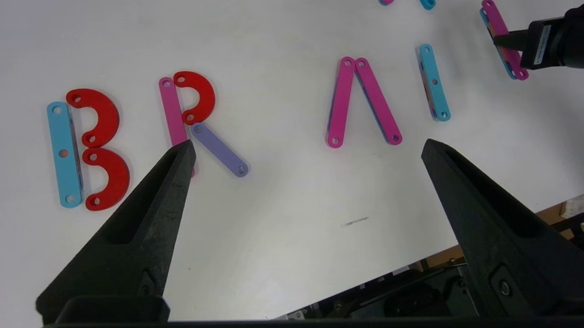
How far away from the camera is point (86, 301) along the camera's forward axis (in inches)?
2.35

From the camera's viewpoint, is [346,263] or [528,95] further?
[528,95]

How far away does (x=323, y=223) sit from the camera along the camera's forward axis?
368 millimetres

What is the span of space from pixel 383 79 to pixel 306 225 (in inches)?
9.23

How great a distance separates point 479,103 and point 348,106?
21.2cm

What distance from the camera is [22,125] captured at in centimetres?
32.8

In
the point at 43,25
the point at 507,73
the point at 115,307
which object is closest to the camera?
the point at 115,307

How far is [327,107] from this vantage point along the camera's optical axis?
398 millimetres

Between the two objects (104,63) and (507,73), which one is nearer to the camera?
(104,63)

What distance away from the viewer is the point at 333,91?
0.404 m

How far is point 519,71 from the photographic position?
430mm

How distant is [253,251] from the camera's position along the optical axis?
0.347 meters

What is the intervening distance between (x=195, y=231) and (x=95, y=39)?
0.878 feet

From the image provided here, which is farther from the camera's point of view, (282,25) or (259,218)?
(282,25)

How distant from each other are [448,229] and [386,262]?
101 millimetres

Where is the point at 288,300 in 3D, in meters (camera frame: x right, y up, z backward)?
(-0.001, -0.163, -0.344)

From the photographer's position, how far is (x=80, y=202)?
317 millimetres

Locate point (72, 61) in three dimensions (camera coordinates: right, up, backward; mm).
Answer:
(-261, 121, -351)

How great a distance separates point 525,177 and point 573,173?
8.8cm

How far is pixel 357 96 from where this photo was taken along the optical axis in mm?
410

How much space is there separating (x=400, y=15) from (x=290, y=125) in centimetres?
25.4

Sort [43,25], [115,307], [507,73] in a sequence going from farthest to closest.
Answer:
1. [507,73]
2. [43,25]
3. [115,307]

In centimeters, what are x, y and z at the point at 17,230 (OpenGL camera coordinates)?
(-28.7, -7.3, -30.9)
